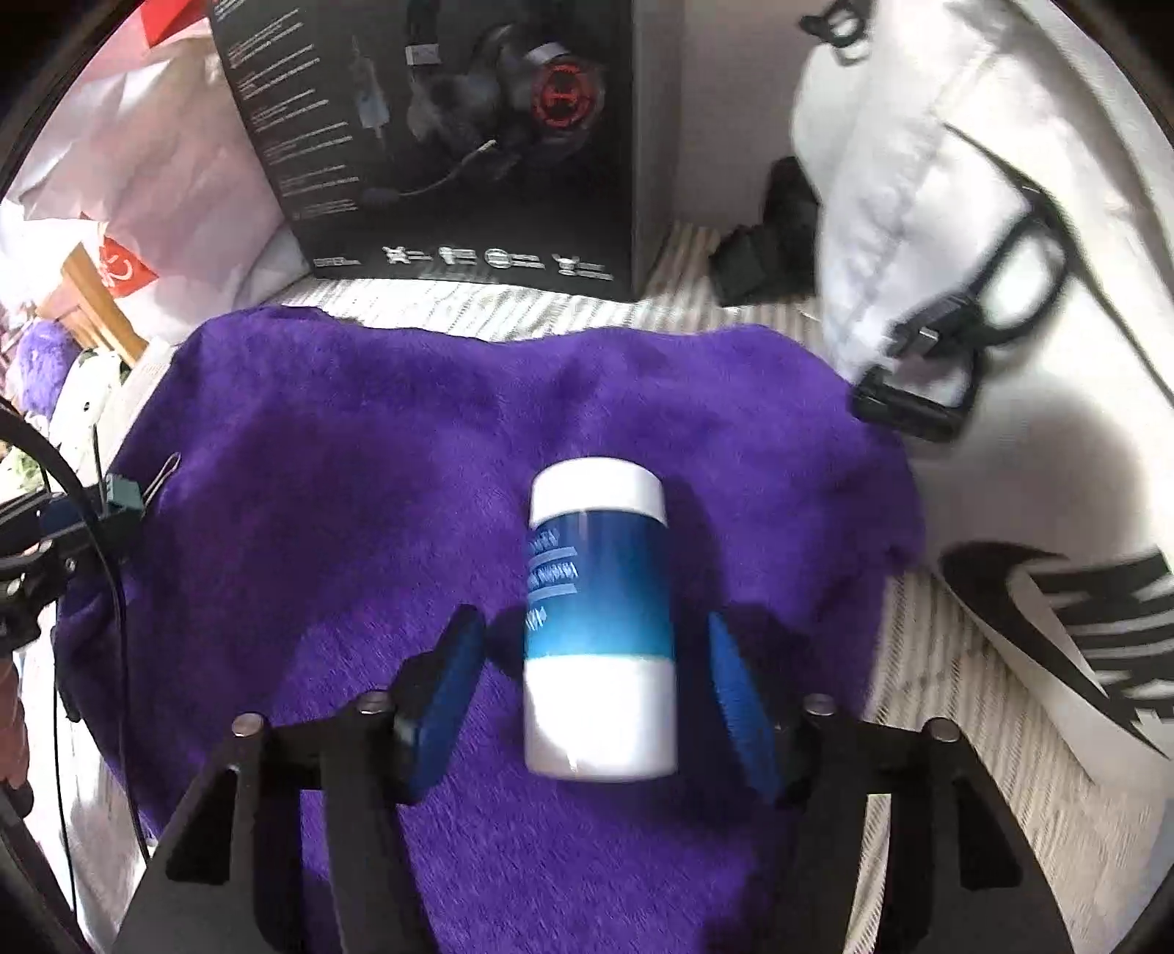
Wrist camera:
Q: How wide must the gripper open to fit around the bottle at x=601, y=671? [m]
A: 0.034 metres
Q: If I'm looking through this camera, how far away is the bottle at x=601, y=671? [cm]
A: 8.9 centimetres
